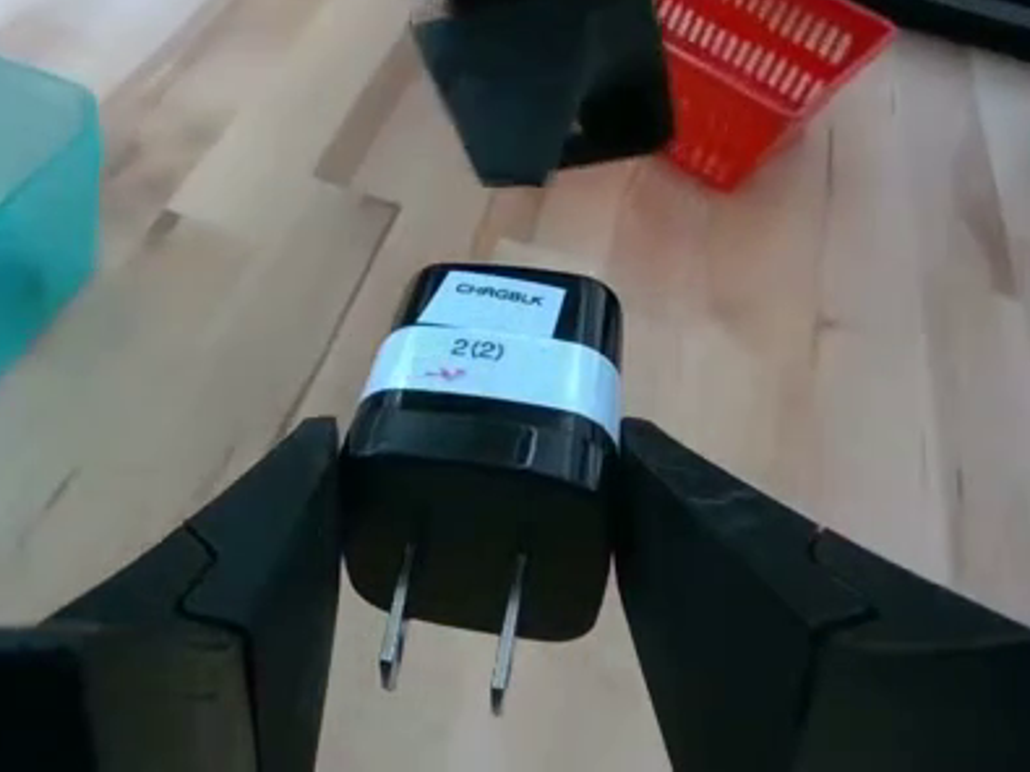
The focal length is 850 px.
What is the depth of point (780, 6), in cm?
42.8
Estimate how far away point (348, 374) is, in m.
0.333
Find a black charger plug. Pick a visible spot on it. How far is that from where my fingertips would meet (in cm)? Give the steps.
Where the fingertips would meet: pixel (476, 458), depth: about 11.0 cm
Black charger plug: pixel (483, 460), depth: about 9.0 cm
Ahead = object depth - fingertip depth = 9.0 - 11.0 = -2.0 cm
Right of the fingertips: about -0.1 cm
Down from the fingertips: about -0.3 cm
Total distance = sqrt(ahead^2 + right^2 + down^2) = sqrt((-2.0)^2 + (-0.1)^2 + (-0.3)^2) = 2.0 cm
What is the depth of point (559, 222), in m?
0.398
